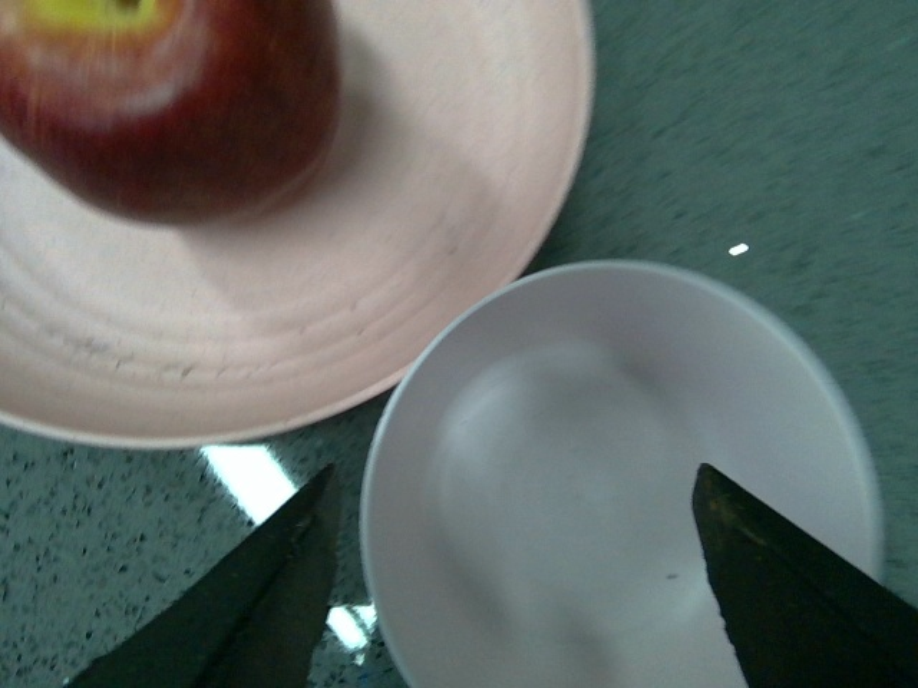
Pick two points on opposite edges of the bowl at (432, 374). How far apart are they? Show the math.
True span ≈ 11.4 cm
Edges: (365, 474), (874, 474)
Span in the image = 874 - 365 = 509 px
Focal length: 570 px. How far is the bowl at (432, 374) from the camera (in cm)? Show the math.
Distance = focal length * true span / span in the image = 570 * 11.4 / 509 = 12.8 cm
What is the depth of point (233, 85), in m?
0.117
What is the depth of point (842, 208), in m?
0.192
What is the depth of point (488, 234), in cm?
17.0
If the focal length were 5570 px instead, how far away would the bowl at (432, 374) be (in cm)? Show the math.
Distance = focal length * true span / span in the image = 5570 * 11.4 / 509 = 124.8 cm
